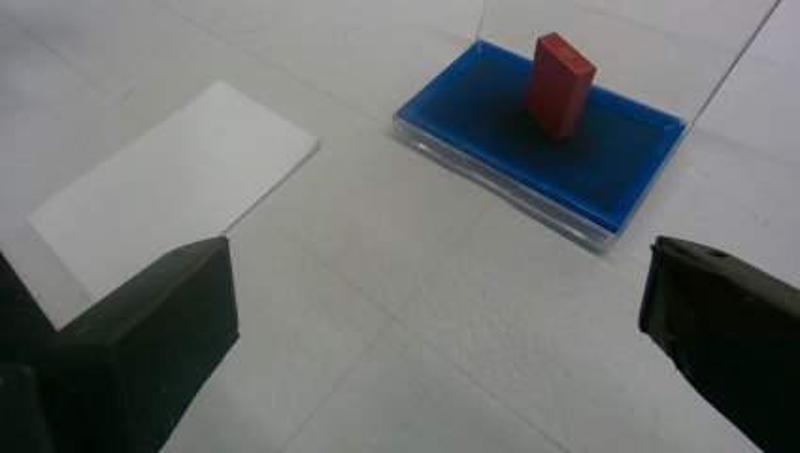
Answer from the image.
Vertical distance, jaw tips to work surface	3.3 in
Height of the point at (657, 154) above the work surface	0.6 in
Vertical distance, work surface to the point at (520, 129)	0.6 in
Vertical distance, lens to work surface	7.2 in
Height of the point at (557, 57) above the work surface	2.3 in
